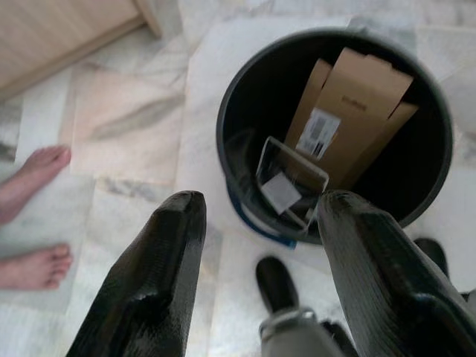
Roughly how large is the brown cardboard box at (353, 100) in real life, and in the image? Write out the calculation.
Real size ≈ 21.4 cm
Endpoints: (306, 157), (386, 62)
Size in pixels = √((386 - 306)² + (157 - 62)²) = 124 px
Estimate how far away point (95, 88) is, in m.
0.787
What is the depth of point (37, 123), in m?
0.789
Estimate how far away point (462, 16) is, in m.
0.706
